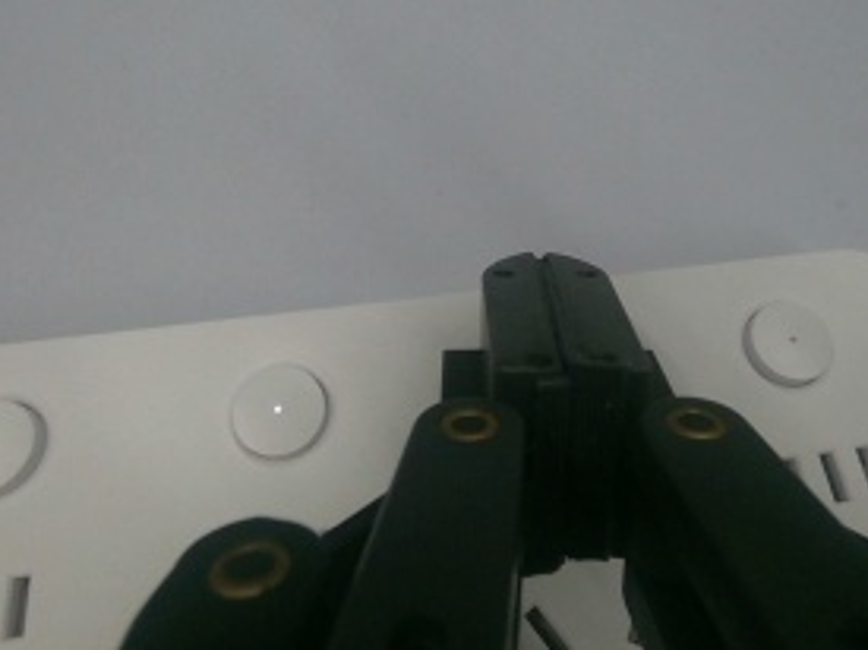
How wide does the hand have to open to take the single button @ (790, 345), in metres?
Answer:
approx. 0.014 metres
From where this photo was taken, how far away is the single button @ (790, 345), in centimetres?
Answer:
approx. 11.0 centimetres
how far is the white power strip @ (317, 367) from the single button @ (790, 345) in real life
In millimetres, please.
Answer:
approx. 76 millimetres
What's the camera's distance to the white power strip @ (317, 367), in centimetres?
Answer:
approx. 10.7 centimetres
